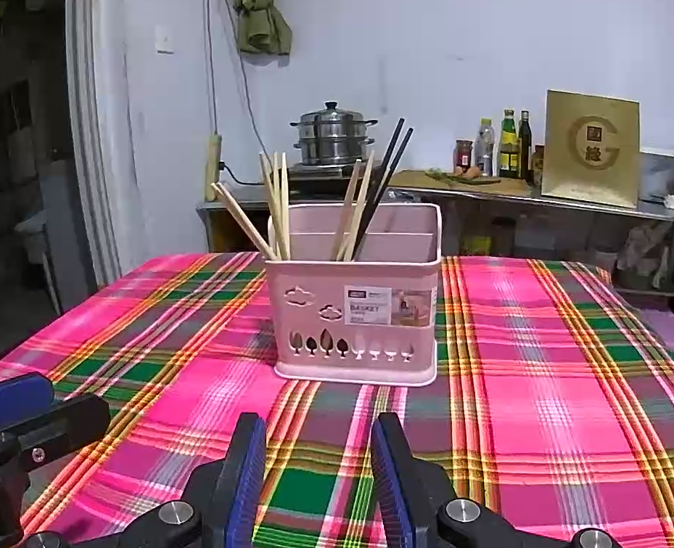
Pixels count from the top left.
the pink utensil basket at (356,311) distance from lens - 0.367 m.
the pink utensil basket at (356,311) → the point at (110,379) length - 0.253 m.
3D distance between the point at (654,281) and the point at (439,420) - 1.519 m.
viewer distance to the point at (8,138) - 2.297 m.
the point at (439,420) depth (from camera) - 0.322 m.
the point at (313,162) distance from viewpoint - 1.522 m.
